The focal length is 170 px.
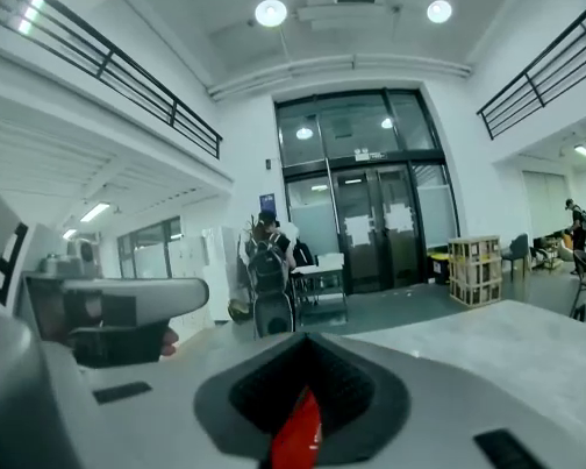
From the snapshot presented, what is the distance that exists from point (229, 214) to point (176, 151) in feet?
5.016

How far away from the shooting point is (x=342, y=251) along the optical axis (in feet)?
10.728

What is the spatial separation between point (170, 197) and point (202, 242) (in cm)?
162.2

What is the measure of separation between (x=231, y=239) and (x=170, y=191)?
1.775m

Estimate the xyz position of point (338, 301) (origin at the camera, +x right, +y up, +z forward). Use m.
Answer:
(0.769, -1.138, 2.772)

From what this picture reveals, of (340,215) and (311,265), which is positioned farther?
(340,215)

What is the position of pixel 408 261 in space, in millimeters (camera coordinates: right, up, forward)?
(2273, -505, 3022)

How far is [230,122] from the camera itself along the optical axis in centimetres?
352.1

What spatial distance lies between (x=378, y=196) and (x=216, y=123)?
380.3 centimetres

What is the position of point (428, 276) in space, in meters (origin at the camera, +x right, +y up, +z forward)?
(2.695, -0.807, 2.876)

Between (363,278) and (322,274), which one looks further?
(363,278)

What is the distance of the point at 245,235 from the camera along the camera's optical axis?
2.906m

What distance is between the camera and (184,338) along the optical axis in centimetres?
244.9

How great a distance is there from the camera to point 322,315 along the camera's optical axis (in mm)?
2498

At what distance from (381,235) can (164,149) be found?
147.71 inches

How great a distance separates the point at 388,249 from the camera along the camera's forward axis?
3113 mm

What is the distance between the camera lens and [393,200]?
123.50 inches

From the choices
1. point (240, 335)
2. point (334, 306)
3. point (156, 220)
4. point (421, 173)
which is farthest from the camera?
point (156, 220)

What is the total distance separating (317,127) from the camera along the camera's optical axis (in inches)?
139.52

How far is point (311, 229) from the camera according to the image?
3426 millimetres

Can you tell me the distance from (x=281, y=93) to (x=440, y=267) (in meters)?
4.892

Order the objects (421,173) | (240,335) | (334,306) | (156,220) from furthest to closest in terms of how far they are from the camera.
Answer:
(156,220)
(421,173)
(334,306)
(240,335)
